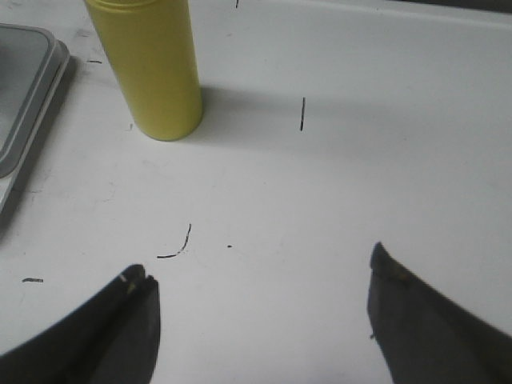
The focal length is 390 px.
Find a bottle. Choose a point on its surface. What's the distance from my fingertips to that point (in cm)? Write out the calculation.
Where the fingertips would meet: at (263, 290), depth: about 11.7 cm
Bottle: at (145, 35), depth: about 24.2 cm
Forward = object depth - fingertip depth = 24.2 - 11.7 = 12.5 cm
Right of the fingertips: about -6.9 cm
Down from the fingertips: about -12.2 cm
Total distance = sqrt(forward^2 + right^2 + down^2) = sqrt(12.5^2 + (-6.9)^2 + (-12.2)^2) = 18.8 cm
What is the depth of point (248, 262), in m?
0.307
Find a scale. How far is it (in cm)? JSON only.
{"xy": [34, 59], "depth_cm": 33.9}
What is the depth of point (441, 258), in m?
0.312
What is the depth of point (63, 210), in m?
0.320
